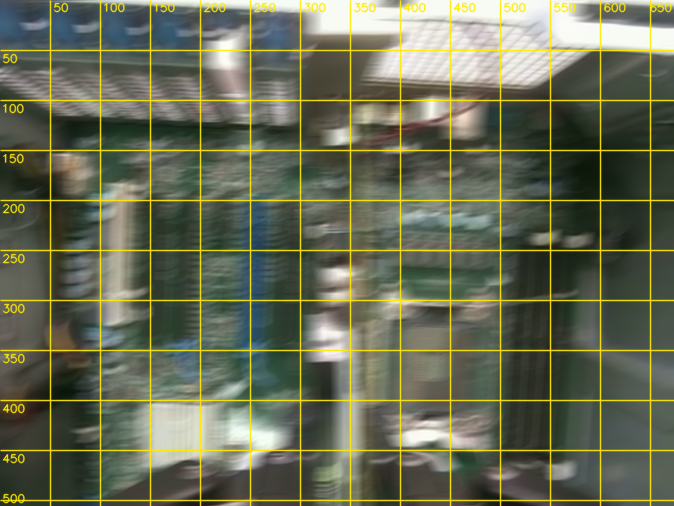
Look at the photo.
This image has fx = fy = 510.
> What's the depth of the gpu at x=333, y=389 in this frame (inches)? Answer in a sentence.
The gpu at x=333, y=389 has a depth from the camera of 5.2 inches.
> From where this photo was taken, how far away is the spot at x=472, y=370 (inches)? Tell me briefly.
The camera depth at the spot at x=472, y=370 is 12.8 inches.
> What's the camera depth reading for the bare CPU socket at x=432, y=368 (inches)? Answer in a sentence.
In camera coordinates, the bare CPU socket at x=432, y=368 has a depth of 12.7 inches.
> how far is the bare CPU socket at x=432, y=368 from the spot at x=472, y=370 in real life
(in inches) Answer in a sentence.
The distance of the spot at x=472, y=370 from the bare CPU socket at x=432, y=368 is about 1.0 inches.
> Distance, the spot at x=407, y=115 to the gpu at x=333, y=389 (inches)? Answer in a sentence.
The distance of the spot at x=407, y=115 from the gpu at x=333, y=389 is about 8.6 inches.
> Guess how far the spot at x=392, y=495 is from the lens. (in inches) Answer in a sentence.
The distance between the lens and the spot at x=392, y=495 is 3.9 inches.
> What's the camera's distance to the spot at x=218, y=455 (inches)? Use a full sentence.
The camera's distance to the spot at x=218, y=455 comes out to 12.3 inches.
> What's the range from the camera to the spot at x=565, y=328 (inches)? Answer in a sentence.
Looking through the camera, the spot at x=565, y=328 is about 12.9 inches away.
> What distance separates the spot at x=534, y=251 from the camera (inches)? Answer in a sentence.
The estimated depth of the spot at x=534, y=251 from the camera is 12.7 inches.
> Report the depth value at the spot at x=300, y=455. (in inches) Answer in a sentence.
The camera sees the spot at x=300, y=455 at a depth of 4.4 inches.
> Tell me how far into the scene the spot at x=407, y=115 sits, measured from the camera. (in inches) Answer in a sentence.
The spot at x=407, y=115 has a depth from the camera of 12.2 inches.
